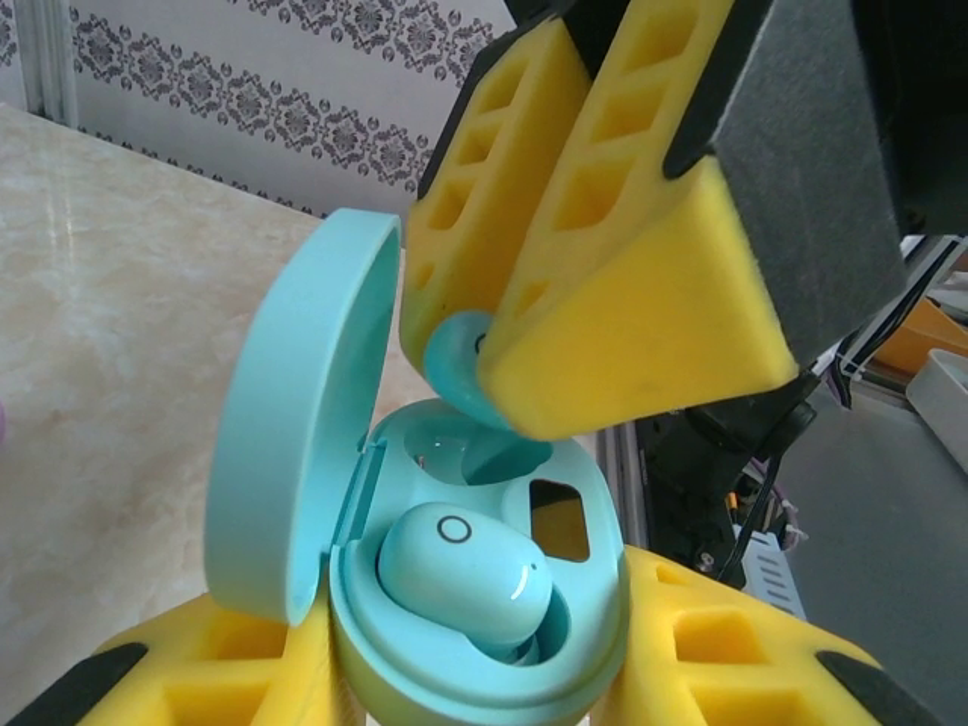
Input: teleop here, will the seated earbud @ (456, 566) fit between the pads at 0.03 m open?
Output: yes
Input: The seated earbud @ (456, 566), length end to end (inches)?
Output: 0.8 in
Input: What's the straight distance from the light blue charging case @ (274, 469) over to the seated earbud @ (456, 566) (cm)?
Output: 2.4 cm
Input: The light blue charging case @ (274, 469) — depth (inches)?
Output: 2.2 in
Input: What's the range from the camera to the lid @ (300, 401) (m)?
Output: 0.057 m
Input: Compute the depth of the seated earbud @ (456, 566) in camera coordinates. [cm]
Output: 6.7 cm
